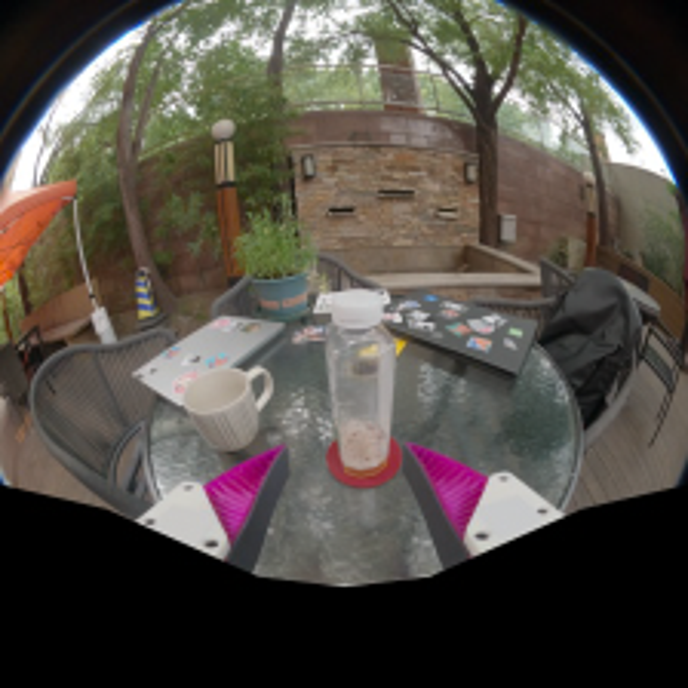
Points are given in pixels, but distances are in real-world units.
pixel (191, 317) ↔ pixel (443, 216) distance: 3.59 m.
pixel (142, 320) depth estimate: 2.93 m.
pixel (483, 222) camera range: 3.15 m.
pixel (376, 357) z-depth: 0.20 m.
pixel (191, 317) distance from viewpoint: 3.11 m.
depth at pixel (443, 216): 3.13 m.
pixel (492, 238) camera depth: 3.15 m.
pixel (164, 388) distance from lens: 0.40 m.
